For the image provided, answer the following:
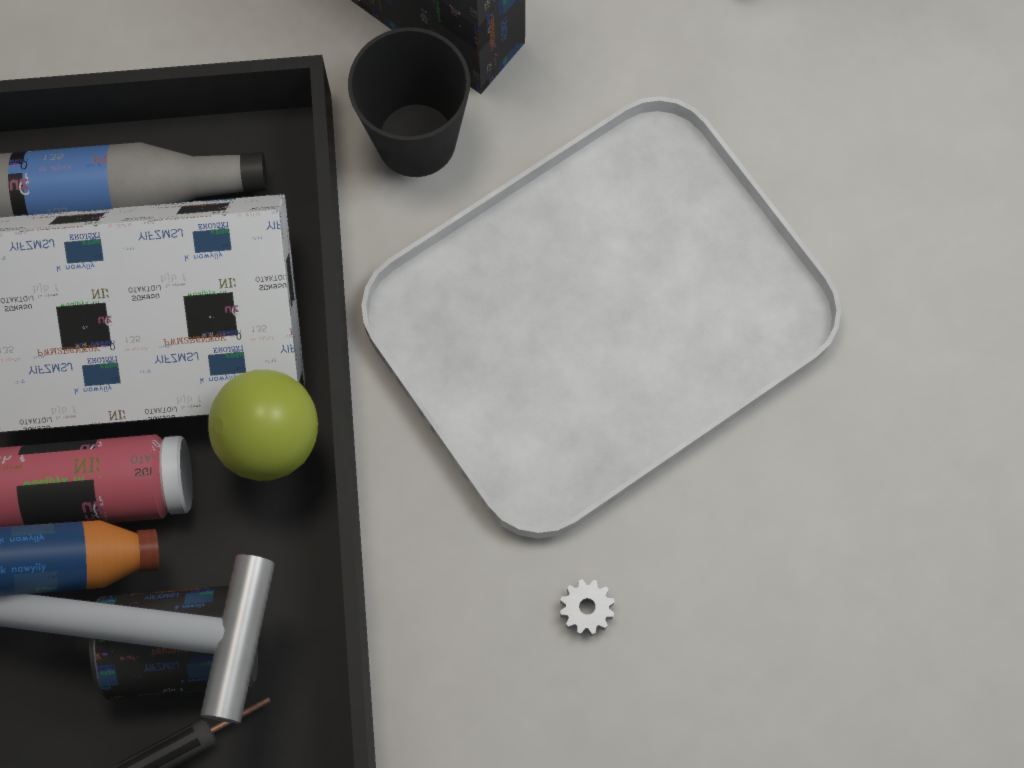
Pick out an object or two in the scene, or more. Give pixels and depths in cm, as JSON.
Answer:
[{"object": "hammer", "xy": [169, 630], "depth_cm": 125.8}, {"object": "bottle", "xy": [72, 556], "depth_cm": 129.7}]

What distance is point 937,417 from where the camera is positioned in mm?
1421

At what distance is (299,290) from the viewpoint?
144.6 centimetres

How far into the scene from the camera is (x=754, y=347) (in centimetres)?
143.3

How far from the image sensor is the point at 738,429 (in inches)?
55.86

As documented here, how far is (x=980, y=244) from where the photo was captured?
1459 mm

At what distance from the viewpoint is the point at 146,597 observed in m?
1.323

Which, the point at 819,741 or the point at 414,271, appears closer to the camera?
the point at 819,741

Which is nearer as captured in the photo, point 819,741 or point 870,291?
point 819,741

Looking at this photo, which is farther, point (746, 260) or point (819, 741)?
point (746, 260)

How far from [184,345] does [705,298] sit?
0.402 meters

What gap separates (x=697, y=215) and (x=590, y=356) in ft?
0.473

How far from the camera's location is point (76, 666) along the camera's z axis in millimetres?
1368

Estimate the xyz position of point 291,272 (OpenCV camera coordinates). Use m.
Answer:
(-0.165, -0.083, 1.386)

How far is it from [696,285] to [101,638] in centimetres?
52.4

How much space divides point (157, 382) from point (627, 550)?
1.216 ft

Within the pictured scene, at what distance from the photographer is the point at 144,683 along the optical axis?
130.7 cm

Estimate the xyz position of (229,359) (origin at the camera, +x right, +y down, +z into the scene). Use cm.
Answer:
(-20.6, -1.8, 135.3)
